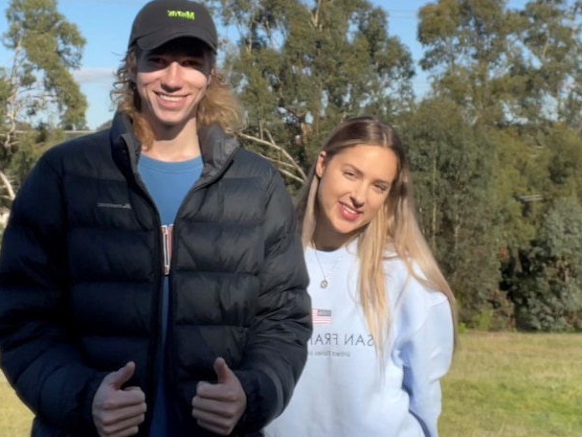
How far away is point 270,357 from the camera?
1584mm

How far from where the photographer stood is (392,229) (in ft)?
7.15

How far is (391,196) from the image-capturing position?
7.24 feet

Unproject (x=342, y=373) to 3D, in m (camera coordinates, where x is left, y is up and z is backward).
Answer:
(-0.11, -0.34, -2.00)

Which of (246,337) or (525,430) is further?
(525,430)

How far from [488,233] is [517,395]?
10.4 meters

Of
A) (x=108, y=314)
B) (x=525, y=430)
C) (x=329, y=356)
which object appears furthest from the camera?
(x=525, y=430)

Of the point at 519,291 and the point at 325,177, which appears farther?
the point at 519,291

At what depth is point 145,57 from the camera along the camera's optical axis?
1.64m

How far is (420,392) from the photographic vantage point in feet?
6.65

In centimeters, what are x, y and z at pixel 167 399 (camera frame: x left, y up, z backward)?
(21, -31, -156)

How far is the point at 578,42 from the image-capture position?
24.6 metres

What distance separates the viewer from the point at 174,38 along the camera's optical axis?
1.60 metres

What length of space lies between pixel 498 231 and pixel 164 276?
16.4 m

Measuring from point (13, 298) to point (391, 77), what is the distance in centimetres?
1957

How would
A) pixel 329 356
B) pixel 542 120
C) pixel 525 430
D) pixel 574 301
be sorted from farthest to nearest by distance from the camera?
1. pixel 542 120
2. pixel 574 301
3. pixel 525 430
4. pixel 329 356

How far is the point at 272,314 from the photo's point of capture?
1.65 meters

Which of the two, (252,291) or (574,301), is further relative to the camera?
(574,301)

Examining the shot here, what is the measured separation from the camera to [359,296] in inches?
81.1

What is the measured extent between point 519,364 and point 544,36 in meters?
17.2

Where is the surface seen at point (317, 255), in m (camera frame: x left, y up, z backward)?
(-0.06, -0.09, -2.14)

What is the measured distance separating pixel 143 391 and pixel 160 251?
233 mm

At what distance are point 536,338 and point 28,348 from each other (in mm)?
12015
